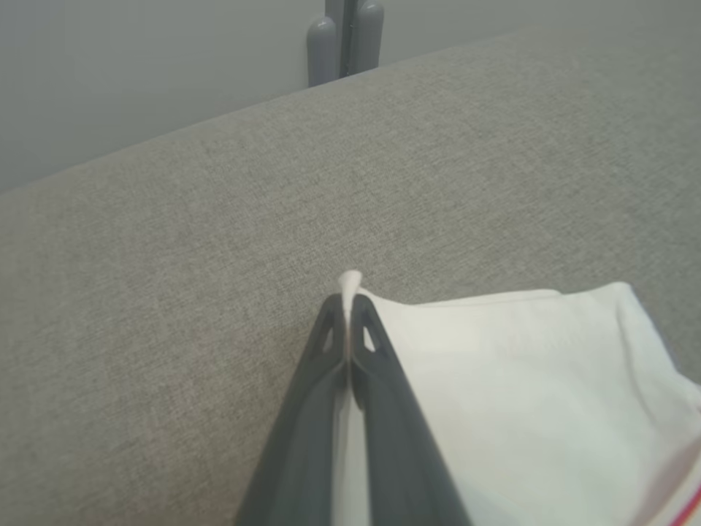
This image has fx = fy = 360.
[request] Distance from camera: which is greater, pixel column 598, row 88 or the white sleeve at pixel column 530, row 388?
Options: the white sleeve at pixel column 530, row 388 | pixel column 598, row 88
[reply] pixel column 598, row 88
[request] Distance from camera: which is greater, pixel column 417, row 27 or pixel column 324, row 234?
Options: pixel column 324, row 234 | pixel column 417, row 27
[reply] pixel column 417, row 27
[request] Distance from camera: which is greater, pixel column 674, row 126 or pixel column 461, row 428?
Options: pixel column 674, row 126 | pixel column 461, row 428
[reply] pixel column 674, row 126
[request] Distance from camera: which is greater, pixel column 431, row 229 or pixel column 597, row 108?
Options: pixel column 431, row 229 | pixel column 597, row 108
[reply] pixel column 597, row 108
